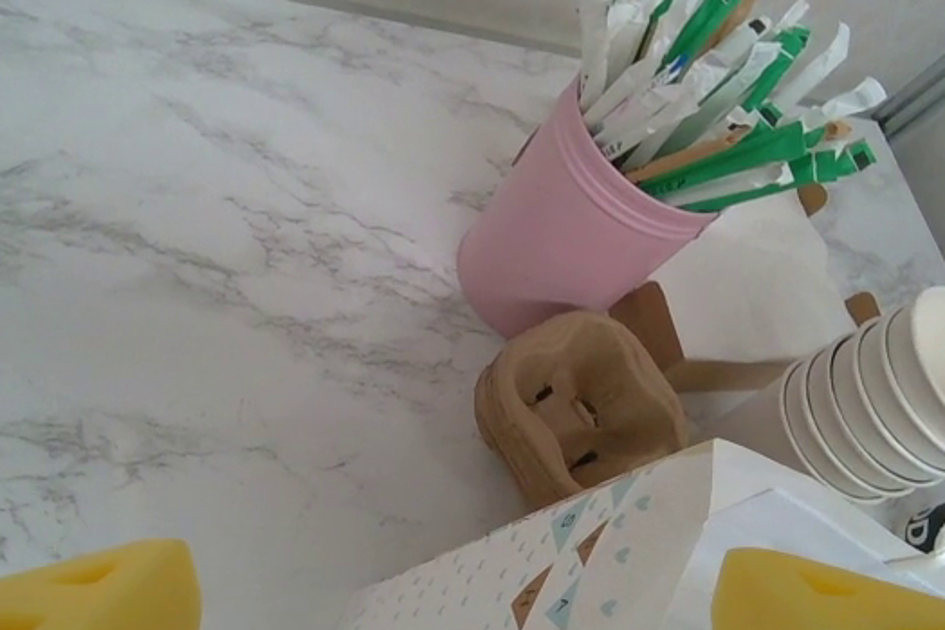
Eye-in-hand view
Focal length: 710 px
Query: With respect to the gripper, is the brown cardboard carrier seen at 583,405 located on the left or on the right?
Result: Right for the brown cardboard carrier seen at 583,405.
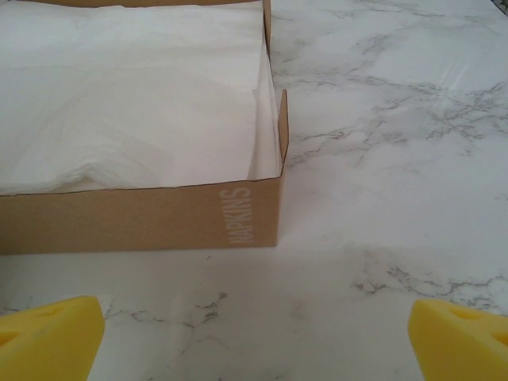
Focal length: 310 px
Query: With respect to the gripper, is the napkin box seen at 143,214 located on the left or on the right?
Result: Left for the napkin box seen at 143,214.
